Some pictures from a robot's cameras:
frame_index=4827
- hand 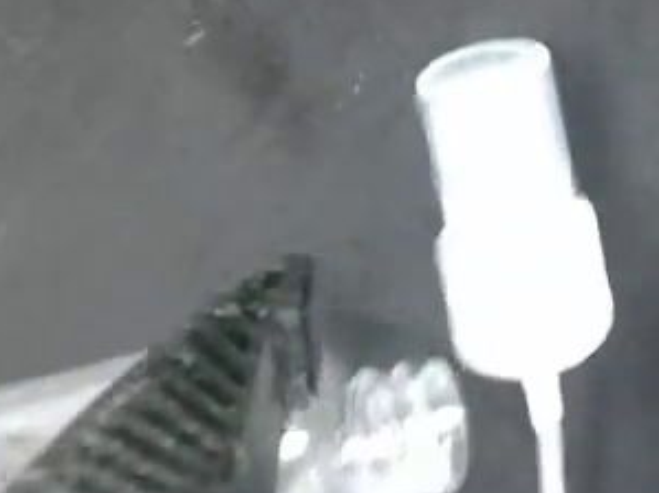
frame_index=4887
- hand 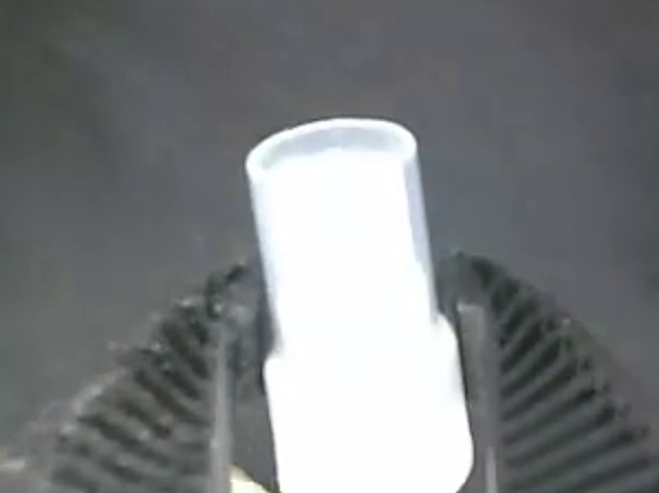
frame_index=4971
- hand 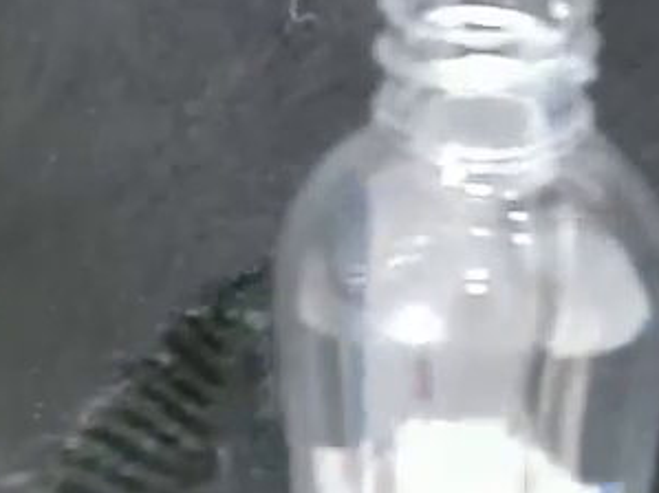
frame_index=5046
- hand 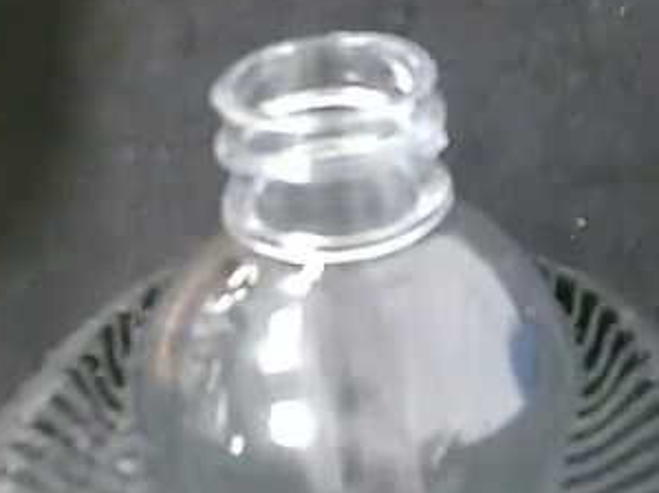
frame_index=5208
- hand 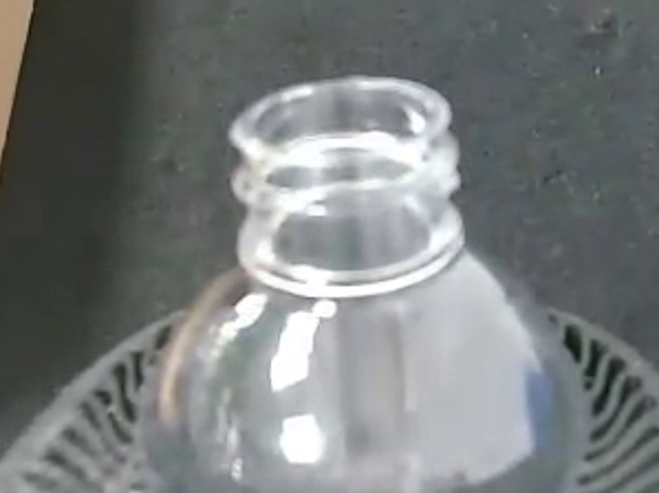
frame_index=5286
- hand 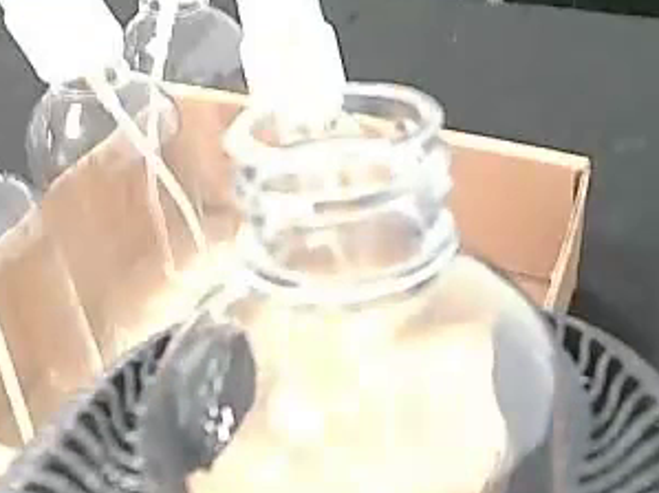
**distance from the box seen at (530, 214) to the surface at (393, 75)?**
~129 millimeters

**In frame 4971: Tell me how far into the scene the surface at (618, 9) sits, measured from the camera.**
~118 millimeters

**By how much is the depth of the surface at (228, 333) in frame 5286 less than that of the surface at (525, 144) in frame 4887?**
107 millimeters

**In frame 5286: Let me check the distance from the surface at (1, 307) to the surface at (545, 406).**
~168 millimeters

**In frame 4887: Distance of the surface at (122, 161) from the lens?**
~226 millimeters

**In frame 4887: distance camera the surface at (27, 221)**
~235 millimeters

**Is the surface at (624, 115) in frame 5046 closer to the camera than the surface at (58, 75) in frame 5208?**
yes

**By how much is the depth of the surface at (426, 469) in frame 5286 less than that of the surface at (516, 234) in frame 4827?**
27 millimeters

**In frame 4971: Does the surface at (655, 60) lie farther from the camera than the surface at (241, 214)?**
no

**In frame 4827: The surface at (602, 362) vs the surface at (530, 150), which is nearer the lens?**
the surface at (530, 150)

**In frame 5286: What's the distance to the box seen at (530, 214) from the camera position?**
~312 millimeters

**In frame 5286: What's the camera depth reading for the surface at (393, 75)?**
~418 millimeters

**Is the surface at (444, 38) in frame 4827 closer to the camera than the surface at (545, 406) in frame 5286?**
no

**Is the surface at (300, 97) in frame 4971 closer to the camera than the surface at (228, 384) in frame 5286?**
no

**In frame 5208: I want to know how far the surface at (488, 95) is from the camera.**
~226 millimeters

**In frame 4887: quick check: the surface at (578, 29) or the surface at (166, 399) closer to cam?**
the surface at (166, 399)

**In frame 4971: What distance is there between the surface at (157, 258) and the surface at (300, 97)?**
~35 millimeters

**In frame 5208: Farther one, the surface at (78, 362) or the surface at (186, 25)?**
the surface at (186, 25)

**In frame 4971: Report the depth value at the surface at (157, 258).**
~148 millimeters

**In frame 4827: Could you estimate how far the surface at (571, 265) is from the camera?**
~129 millimeters

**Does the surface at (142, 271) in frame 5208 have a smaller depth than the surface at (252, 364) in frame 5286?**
no

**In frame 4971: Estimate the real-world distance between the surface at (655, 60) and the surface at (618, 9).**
~9 millimeters

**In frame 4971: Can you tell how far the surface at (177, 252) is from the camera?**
~147 millimeters

